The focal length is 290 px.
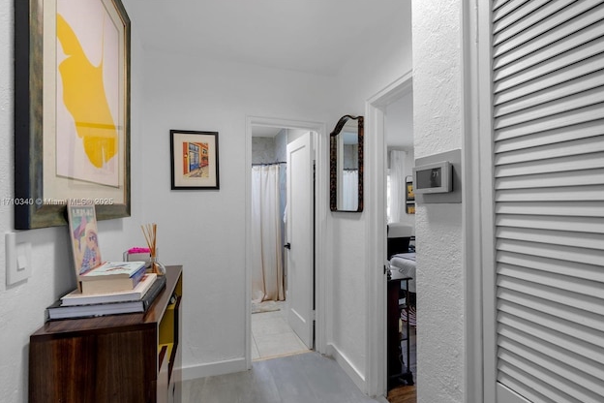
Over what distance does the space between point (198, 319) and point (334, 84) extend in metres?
2.39

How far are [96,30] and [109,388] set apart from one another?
4.14 ft

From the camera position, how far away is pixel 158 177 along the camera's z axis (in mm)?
2274

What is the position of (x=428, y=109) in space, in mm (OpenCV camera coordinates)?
(471, -341, 1081)

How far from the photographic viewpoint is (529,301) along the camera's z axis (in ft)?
2.40

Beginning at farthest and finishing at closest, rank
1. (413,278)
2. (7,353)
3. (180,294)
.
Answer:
(413,278) > (180,294) > (7,353)

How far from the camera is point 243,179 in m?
2.48

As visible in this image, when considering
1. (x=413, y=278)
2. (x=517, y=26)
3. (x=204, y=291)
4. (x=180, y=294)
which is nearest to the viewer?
(x=517, y=26)

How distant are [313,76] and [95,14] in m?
1.87

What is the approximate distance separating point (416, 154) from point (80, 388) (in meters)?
1.30

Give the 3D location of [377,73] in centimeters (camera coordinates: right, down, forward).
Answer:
(53, -89, 201)

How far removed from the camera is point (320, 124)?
2708 millimetres

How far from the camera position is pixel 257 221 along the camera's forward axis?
4.34 metres

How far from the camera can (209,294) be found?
238 cm

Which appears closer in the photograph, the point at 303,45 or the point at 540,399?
the point at 540,399

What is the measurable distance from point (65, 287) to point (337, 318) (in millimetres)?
2131

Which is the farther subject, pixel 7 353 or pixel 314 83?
pixel 314 83

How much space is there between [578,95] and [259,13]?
178cm

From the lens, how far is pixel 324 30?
2051mm

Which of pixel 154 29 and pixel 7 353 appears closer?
pixel 7 353

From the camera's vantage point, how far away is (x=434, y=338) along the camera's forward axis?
105 centimetres

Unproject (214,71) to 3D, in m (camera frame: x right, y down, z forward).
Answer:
(-0.74, -1.09, 2.42)

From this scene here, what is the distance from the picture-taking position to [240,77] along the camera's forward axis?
248cm
